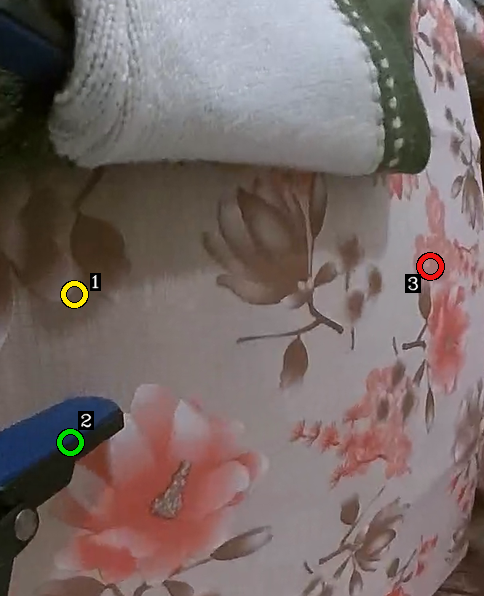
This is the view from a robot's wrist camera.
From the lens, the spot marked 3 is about 254 mm away.
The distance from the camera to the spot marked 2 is 89 mm.
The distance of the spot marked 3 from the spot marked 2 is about 228 mm.
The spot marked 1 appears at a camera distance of 122 mm.
